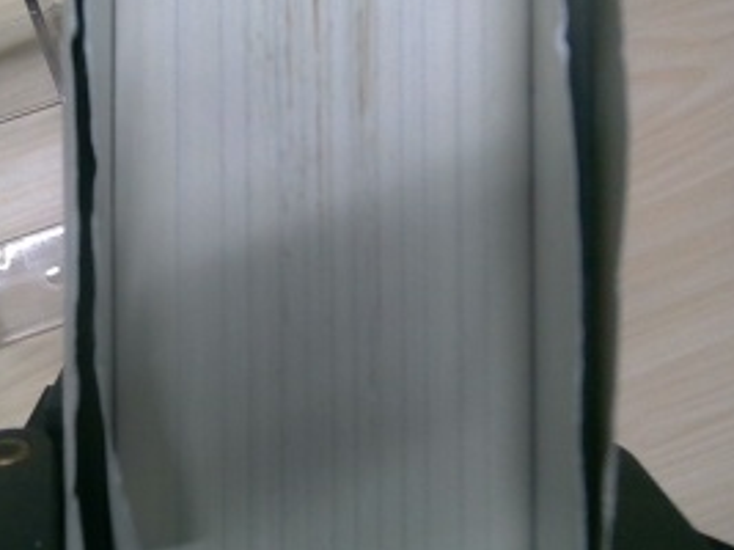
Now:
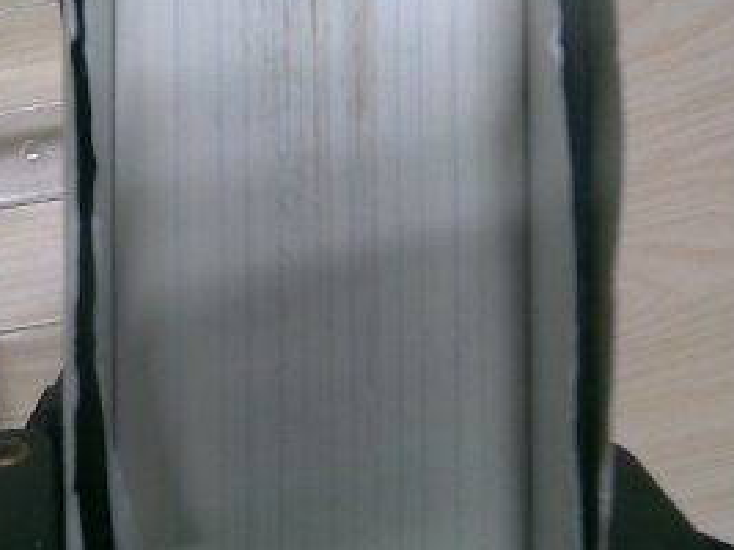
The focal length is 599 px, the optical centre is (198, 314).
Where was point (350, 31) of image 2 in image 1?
moved
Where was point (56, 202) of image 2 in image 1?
[16, 120]
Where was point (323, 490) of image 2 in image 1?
moved
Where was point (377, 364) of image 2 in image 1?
moved
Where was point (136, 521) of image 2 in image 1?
moved
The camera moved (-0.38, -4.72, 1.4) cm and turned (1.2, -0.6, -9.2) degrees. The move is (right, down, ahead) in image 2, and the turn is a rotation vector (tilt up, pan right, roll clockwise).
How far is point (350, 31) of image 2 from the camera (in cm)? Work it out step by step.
Same point in image 1: it moved, so can't triangulate
Estimated depth ≈ 6.5 cm
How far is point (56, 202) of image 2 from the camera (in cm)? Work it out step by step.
Same point in image 1: (16, 120)
Lens distortion: small
Without the rotation = (16, 120) rotated by (-1.2, 0.6, 9.2) degrees = (56, 108)
Disparity in y = 108 - 202 = -94 px
Pixels from centre = 108 - 314 = -206 px
Depth = (focal length · move down - pixels from centre · move ahead) / disparity = (599 · (-4.72) - (-206) · 1.4) / (-94) = (-2827.28 - (-288.4)) / (-94) = -2538.88 / (-94) = 27.0 cm
